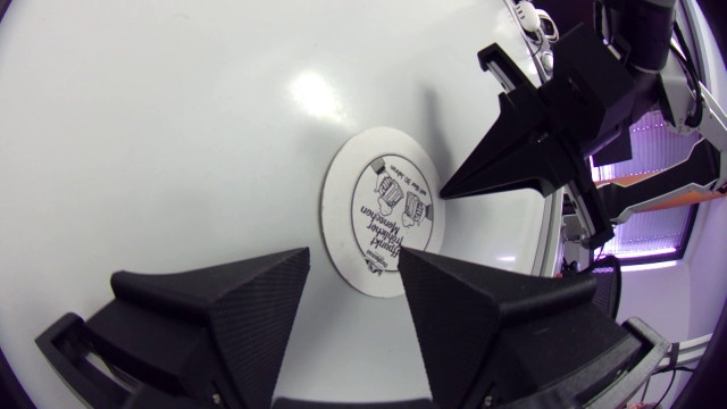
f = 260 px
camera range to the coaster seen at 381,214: 14.5 cm
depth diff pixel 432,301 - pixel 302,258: -3.4 cm
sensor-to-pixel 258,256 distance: 10.4 cm
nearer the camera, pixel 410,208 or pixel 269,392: pixel 269,392
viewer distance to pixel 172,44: 8.6 cm
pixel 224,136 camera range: 10.0 cm
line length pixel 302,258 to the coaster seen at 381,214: 5.2 cm
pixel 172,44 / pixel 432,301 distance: 15.6 cm
